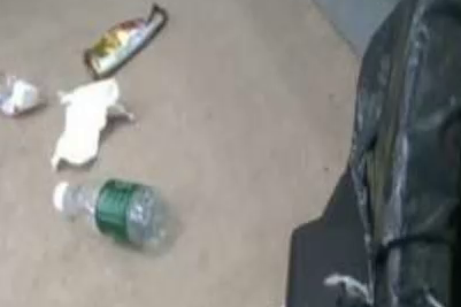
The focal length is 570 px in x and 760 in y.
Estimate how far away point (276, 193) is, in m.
0.766
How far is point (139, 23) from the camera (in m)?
1.083
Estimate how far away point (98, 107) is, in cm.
90.8
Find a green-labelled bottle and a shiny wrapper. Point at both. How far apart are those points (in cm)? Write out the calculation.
Green-labelled bottle: pixel (114, 212), depth ~ 70.8 cm
Shiny wrapper: pixel (123, 40), depth ~ 106.0 cm
Difference across the image ~ 26.8 cm
Depth difference = 106.0 - 70.8 = 35.2 cm
Total distance = sqrt(difference across the image**2 + depth difference**2) = sqrt(26.8**2 + 35.2**2) = 44.2 cm
